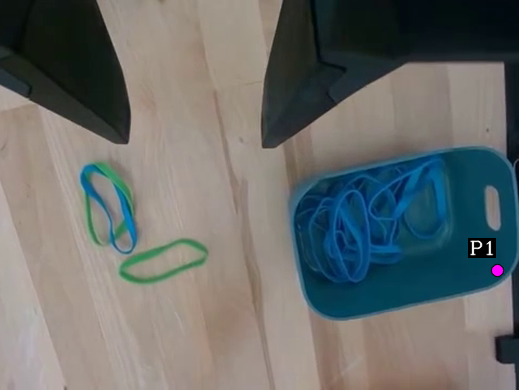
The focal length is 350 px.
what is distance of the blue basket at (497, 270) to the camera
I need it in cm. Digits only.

24.5

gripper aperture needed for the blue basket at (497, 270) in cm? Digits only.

10.7

